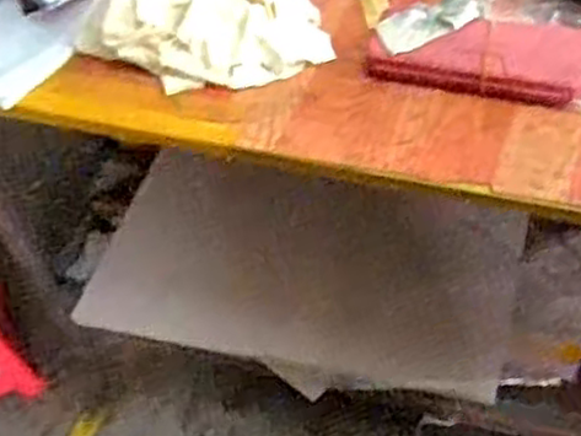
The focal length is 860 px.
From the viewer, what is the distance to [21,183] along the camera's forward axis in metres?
1.446

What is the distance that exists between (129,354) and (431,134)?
814 millimetres

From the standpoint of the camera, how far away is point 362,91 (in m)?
0.971

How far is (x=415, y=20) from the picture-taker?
968 mm

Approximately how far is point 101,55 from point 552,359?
0.750m

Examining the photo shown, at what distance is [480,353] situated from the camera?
4.045 feet

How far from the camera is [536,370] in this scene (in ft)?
4.030

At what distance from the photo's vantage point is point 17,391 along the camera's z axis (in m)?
1.508

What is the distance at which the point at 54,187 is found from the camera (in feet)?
4.857

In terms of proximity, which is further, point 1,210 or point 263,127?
point 1,210

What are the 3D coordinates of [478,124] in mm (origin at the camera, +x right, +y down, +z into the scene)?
(203, -101, 913)

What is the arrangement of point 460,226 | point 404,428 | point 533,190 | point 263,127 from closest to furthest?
point 533,190 < point 263,127 < point 460,226 < point 404,428

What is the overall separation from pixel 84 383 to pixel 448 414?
0.630 m

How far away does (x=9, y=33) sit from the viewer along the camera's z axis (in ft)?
3.525

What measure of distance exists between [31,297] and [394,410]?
63.9 cm

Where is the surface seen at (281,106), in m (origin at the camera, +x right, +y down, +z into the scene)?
(-0.008, -0.123, 0.961)

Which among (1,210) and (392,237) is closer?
(392,237)

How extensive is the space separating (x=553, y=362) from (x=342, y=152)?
1.783 feet

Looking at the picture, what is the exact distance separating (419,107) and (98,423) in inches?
34.09

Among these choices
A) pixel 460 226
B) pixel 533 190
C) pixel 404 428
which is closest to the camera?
pixel 533 190

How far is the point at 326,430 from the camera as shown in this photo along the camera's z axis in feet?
4.683

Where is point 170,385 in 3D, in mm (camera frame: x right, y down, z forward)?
(-206, 290, 1509)

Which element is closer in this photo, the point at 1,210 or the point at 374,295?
the point at 374,295
